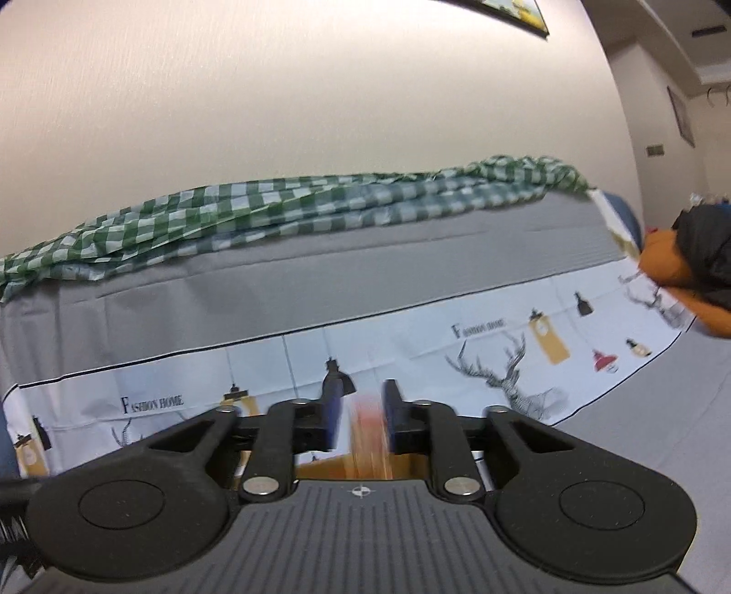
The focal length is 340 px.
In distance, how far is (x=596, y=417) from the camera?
463 millimetres

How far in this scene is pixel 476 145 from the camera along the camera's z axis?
91.2 cm

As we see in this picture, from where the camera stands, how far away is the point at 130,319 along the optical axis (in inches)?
19.48

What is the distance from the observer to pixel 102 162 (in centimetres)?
59.8

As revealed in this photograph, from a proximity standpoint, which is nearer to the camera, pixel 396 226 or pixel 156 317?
pixel 156 317

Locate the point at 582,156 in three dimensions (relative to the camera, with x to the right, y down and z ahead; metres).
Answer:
(0.916, -0.625, 1.102)

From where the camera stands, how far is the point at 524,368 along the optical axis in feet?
2.001

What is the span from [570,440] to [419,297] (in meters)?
0.584

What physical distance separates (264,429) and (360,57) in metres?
1.012

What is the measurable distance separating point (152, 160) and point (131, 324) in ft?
1.372

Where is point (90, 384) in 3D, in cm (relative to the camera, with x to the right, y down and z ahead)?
(-47.8, 13.7, 45.1)

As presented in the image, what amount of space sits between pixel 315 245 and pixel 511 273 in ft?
1.424

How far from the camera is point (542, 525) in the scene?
42 millimetres

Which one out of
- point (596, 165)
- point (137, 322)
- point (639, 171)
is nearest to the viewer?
point (137, 322)

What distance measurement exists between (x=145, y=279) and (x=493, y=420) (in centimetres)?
60.0

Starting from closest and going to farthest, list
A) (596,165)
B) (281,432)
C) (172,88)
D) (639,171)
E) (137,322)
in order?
(281,432)
(137,322)
(172,88)
(596,165)
(639,171)

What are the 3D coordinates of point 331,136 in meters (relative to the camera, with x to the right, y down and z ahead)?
(-0.076, -0.426, 0.780)

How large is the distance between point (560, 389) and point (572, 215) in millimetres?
573

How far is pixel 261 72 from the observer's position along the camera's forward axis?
2.300ft

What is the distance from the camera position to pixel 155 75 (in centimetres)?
60.6

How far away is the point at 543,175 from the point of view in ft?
2.708

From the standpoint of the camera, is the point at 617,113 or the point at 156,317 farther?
the point at 617,113

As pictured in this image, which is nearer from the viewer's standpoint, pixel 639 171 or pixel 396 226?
pixel 396 226
